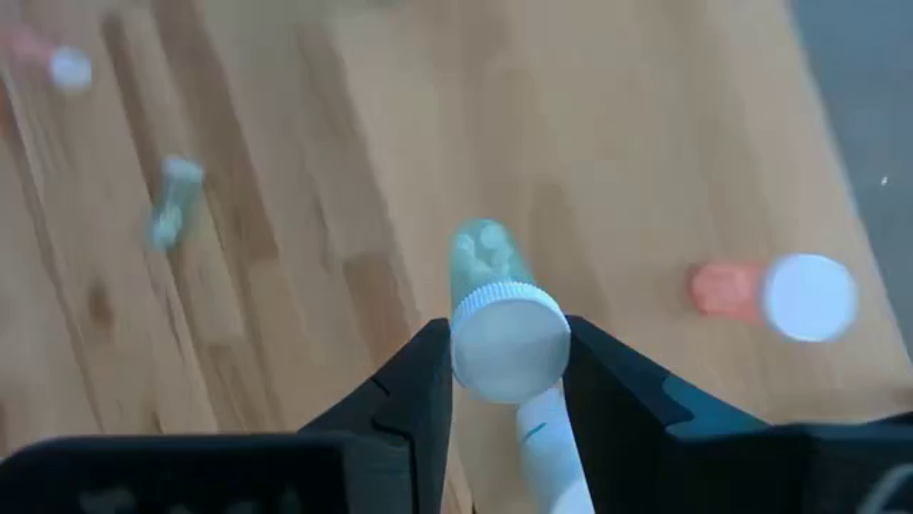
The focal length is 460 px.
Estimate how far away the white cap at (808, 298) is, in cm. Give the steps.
Actual size ≈ 2.8 cm
Edges: (762, 298), (856, 298)
Size in the image = 856 − 762 = 94 px
Depth = focal length × actual size / size in the image = 460 × 2.8 / 94 = 13.7 cm
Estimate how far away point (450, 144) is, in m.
0.208
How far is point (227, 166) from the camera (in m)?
0.366
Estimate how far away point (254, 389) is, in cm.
36.1
